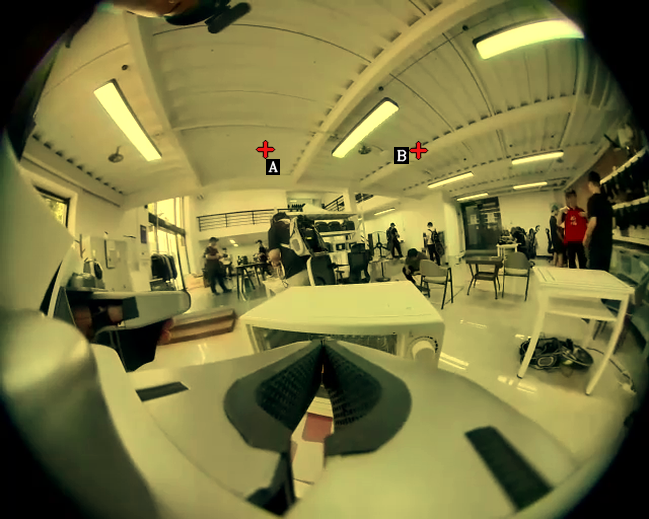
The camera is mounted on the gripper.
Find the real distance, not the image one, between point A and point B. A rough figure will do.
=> ~2.91m
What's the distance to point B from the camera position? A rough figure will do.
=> The depth is 2.37m.
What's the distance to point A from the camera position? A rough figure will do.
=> The depth is 2.06m.
